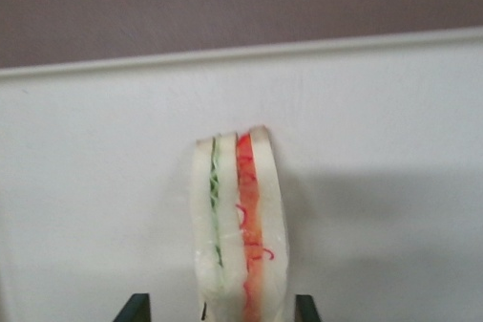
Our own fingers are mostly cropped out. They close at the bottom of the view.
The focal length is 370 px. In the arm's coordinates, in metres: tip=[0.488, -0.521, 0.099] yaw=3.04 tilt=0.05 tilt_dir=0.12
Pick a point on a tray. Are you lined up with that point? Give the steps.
Tray: at (411, 138)
Spot straight below the gripper: (228, 291)
Error right in the image ≈ 0.110 m
Error up in the image ≈ 0.071 m
Image right, in the arm's axes = (cos(yaw), sin(yaw)) = (cos(3.04), sin(3.04)) = (-0.995, 0.101)
Image up, in the arm's axes = (-sin(yaw), cos(yaw)) = (-0.101, -0.995)
Move = error right × image right + error up × image up = 0.110 × (-0.995, 0.101) + 0.071 × (-0.101, -0.995) = (-0.117, -0.060) m
New position = tip + move = (0.488, -0.521) + (-0.117, -0.060) = (0.371, -0.581) m
Length of the move = √((-0.117)² + (-0.060)²) = 0.131 m
Lined up (within 0.02 m)? 0.131 ≥ 0.02, so no
